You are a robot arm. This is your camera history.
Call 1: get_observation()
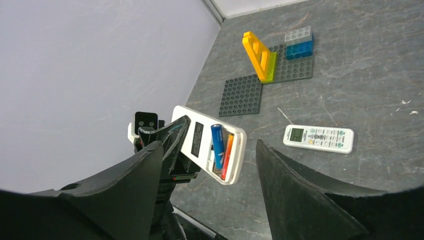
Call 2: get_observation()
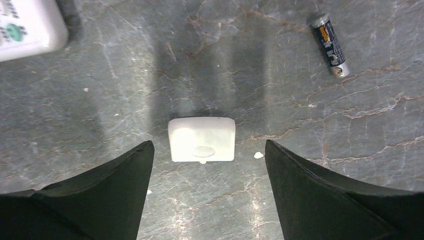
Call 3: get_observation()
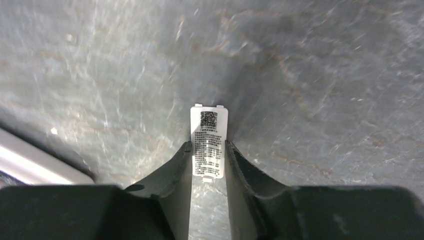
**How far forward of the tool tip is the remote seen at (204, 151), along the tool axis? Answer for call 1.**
3.4 cm

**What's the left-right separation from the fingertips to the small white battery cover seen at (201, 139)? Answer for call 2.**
left 0.5 cm

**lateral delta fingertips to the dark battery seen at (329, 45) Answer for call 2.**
right 7.5 cm

